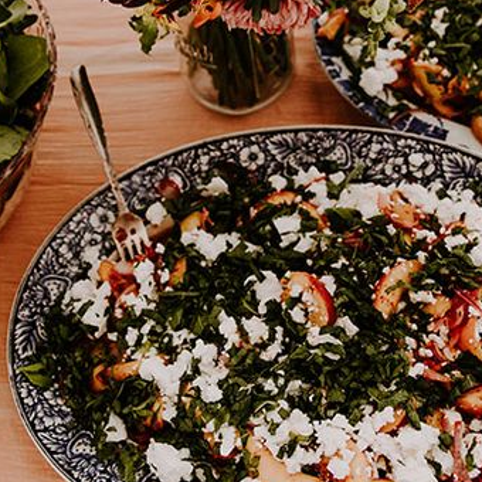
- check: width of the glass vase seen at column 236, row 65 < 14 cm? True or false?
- true
